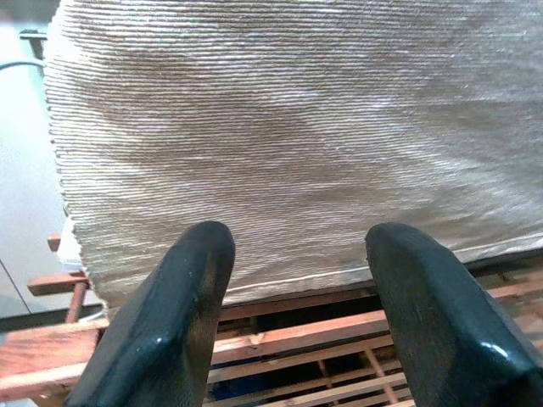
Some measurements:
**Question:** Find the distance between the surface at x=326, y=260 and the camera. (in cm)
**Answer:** About 22.6 cm from the camera.

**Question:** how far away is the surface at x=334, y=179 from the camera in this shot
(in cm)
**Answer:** That's 18.3 cm.

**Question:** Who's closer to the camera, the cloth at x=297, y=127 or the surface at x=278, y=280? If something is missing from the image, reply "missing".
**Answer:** The cloth at x=297, y=127 is nearer.

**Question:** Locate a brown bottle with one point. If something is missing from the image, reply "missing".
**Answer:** missing

